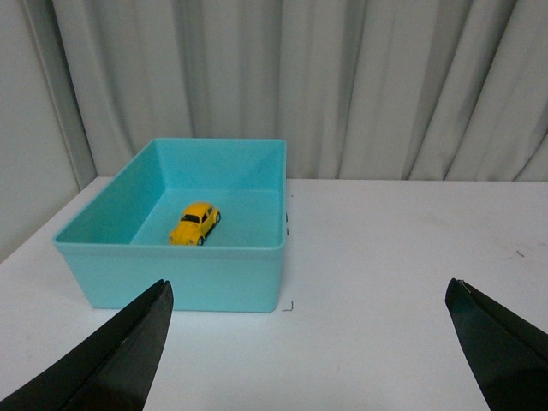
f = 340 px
[request] Find: distance between gripper tips and the yellow beetle toy. Use mm. Tell me briefly.
[reply] About 407 millimeters from the yellow beetle toy.
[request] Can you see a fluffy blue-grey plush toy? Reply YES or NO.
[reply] NO
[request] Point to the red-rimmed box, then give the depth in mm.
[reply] This image doesn't seem to have a red-rimmed box in it.
